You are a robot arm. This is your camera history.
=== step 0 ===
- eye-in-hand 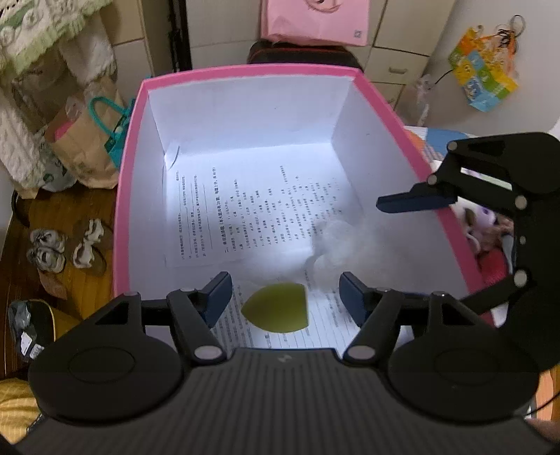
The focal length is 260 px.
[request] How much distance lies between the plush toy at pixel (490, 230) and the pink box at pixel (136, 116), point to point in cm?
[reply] 37.1
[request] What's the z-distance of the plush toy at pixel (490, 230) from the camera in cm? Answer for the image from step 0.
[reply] 23.5
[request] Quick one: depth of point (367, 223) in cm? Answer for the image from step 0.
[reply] 25.5
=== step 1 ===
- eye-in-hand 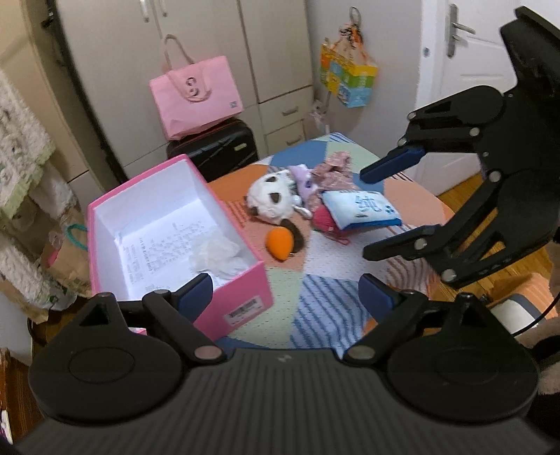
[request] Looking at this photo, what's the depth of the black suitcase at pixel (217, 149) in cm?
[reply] 94.7
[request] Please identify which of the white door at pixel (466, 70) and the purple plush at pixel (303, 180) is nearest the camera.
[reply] purple plush
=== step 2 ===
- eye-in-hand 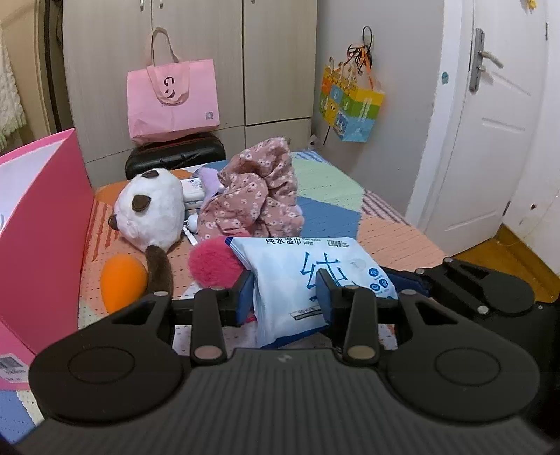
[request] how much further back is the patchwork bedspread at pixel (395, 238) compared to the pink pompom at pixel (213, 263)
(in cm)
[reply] 8.0
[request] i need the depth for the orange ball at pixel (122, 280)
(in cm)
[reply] 16.4
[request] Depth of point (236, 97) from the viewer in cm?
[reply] 96.6
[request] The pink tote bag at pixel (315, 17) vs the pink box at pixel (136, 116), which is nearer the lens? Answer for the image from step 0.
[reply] pink box
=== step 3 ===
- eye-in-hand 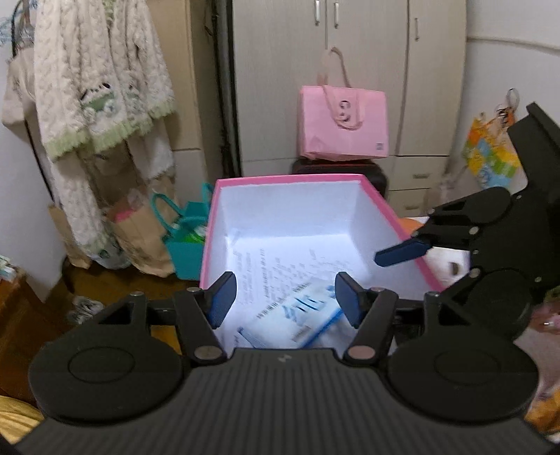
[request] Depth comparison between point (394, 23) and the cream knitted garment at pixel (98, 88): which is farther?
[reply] point (394, 23)
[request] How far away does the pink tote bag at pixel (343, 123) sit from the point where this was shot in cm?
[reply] 85.8
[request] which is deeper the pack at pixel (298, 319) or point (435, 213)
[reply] pack at pixel (298, 319)
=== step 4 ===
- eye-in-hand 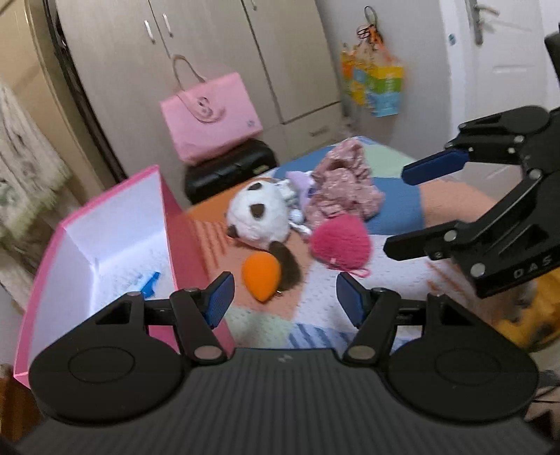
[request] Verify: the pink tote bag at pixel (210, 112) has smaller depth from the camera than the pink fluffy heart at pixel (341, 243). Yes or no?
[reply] No
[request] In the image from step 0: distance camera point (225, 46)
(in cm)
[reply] 73.2
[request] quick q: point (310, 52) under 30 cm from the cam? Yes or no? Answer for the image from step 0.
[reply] No
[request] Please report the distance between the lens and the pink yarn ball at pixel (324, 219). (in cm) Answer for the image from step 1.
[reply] 39.6
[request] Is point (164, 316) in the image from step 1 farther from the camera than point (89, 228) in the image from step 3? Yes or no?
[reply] No
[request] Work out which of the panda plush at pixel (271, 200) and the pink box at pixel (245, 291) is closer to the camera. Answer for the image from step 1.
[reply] pink box
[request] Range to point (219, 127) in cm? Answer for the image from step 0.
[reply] 25.0
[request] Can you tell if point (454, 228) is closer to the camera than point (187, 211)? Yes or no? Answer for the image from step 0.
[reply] Yes
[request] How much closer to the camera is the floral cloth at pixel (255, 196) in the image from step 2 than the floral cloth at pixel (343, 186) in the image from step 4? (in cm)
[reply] 6.4
